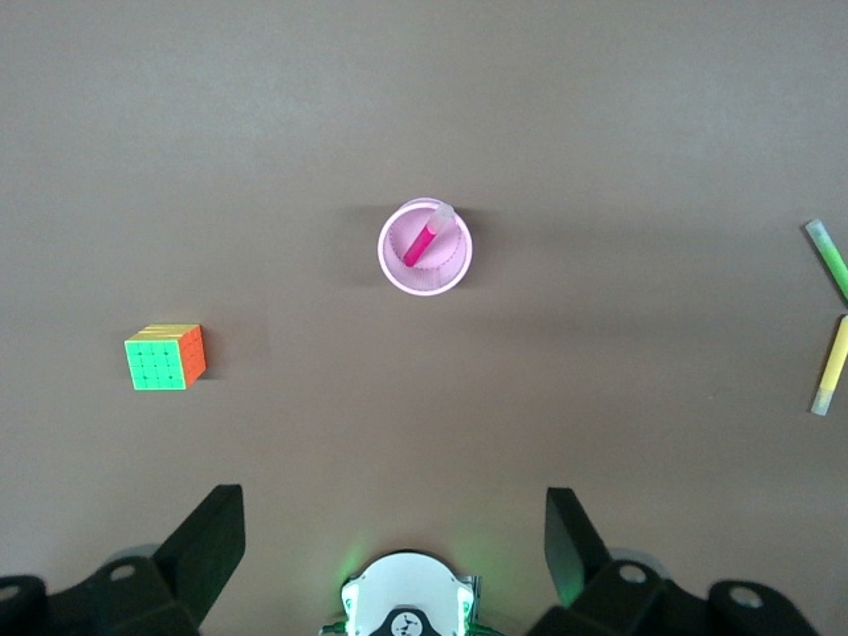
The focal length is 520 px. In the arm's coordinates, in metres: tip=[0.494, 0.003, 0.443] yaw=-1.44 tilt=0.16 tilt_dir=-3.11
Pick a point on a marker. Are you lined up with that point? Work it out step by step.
Marker: pixel (425, 244)
Spot straight below the gripper: (425, 282)
Error right in the image: about 0.004 m
Error up in the image: about 0.050 m
Image right, in the arm's axes = (cos(yaw), sin(yaw)) = (cos(-1.44), sin(-1.44)) = (0.130, -0.991)
Image up, in the arm's axes = (-sin(yaw), cos(yaw)) = (0.991, 0.130)
Move = error right * image right + error up * image up = 0.004 * (0.130, -0.991) + 0.050 * (0.991, 0.130) = (0.050, 0.003) m
Target = tip + move = (0.494, 0.003) + (0.050, 0.003) = (0.544, 0.006) m
Distance to move = sqrt(0.050^2 + 0.003^2) = 0.050 m
Lined up (within 0.02 m)? 0.050 >= 0.02, so no
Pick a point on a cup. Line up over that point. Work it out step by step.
Cup: pixel (453, 266)
Spot straight below the gripper: (425, 282)
Error right in the image: about 0.032 m
Error up in the image: about 0.026 m
Image right, in the arm's axes = (cos(yaw), sin(yaw)) = (cos(-1.44), sin(-1.44)) = (0.130, -0.991)
Image up, in the arm's axes = (-sin(yaw), cos(yaw)) = (0.991, 0.130)
Move = error right * image right + error up * image up = 0.032 * (0.130, -0.991) + 0.026 * (0.991, 0.130) = (0.030, -0.028) m
Target = tip + move = (0.494, 0.003) + (0.030, -0.028) = (0.524, -0.025) m
Distance to move = sqrt(0.030^2 + (-0.028)^2) = 0.041 m
Lined up before moving (within 0.02 m)? 0.041 >= 0.02, so no
